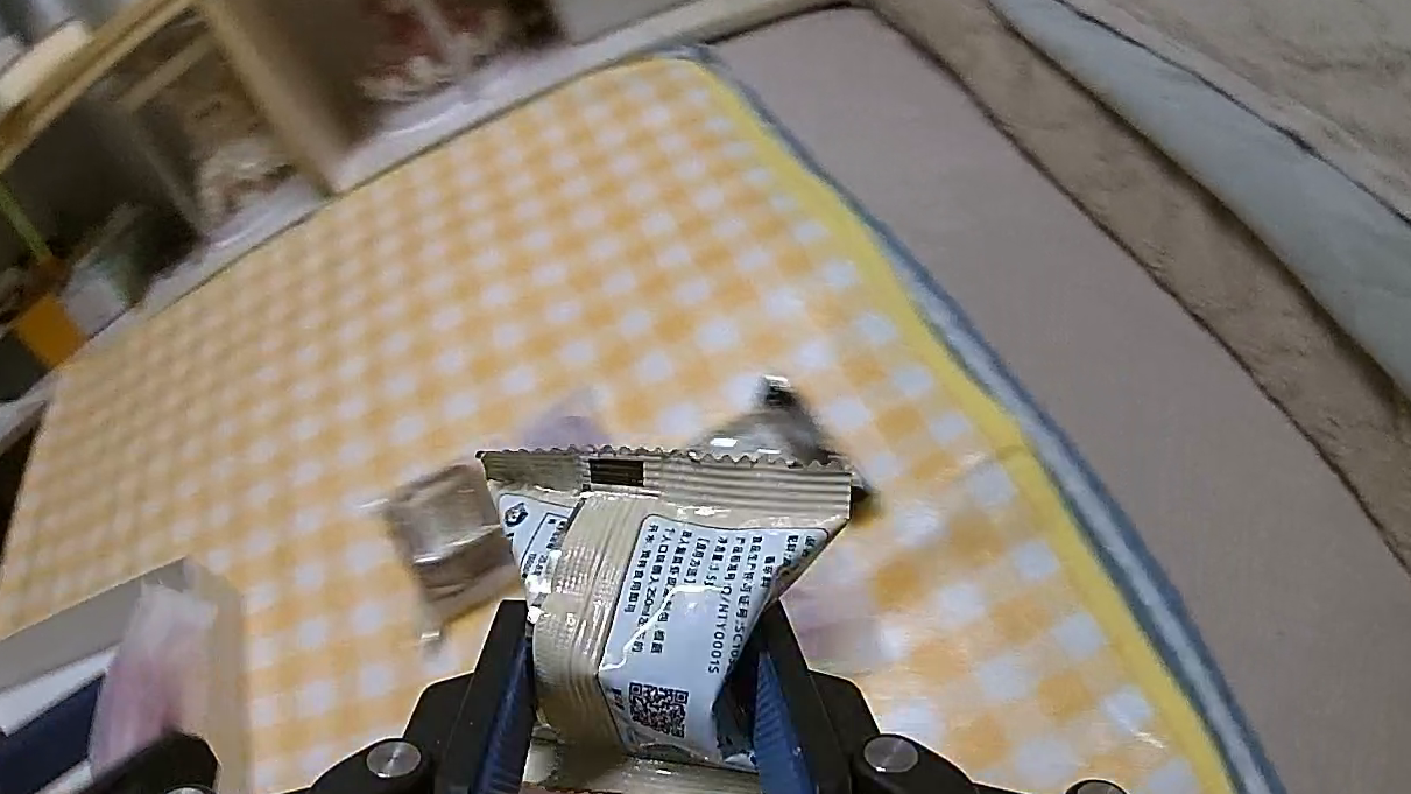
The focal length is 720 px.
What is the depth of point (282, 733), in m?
0.335
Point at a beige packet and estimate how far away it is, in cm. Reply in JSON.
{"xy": [671, 552], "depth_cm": 11.5}
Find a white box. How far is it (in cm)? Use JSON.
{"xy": [37, 667], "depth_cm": 38.4}
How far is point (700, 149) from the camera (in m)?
0.495
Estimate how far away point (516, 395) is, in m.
0.426
